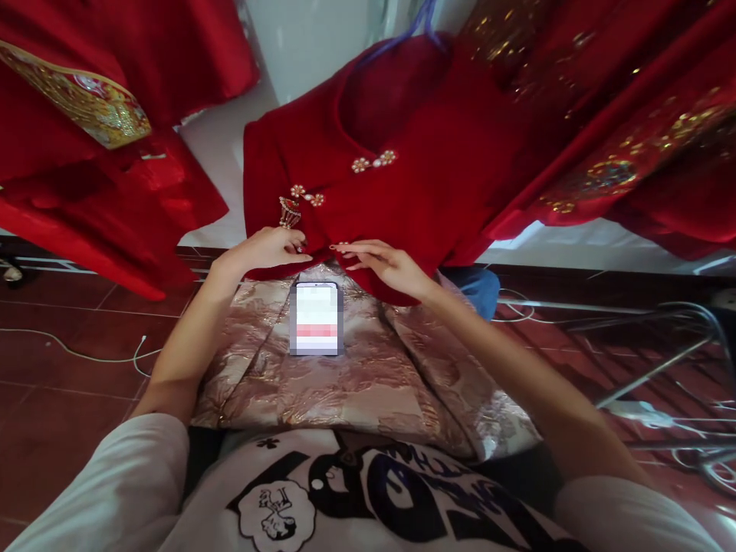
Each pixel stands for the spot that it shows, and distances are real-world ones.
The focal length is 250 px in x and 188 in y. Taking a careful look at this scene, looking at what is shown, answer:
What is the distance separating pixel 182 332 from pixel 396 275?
27.5 centimetres

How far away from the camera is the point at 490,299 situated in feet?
1.893

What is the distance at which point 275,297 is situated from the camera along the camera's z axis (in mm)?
418

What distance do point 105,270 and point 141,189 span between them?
0.281m

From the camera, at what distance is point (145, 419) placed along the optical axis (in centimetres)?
17.3

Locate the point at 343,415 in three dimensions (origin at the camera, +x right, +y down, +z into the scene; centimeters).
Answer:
(-2.5, 18.7, 24.9)

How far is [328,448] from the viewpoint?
0.210 metres

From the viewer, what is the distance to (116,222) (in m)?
0.484

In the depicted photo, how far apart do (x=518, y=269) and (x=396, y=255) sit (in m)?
1.181

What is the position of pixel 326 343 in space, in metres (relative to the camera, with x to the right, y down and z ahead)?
(-0.065, 0.142, 0.386)

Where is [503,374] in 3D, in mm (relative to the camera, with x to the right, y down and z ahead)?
(145, 145, 315)

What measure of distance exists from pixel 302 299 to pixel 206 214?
493 millimetres

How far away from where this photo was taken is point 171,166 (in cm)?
56.0

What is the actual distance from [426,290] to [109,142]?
0.548 m

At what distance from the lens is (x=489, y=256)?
1.184 metres

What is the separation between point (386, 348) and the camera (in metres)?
0.358

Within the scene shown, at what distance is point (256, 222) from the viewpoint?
0.448m

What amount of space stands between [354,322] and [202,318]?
9.52 inches
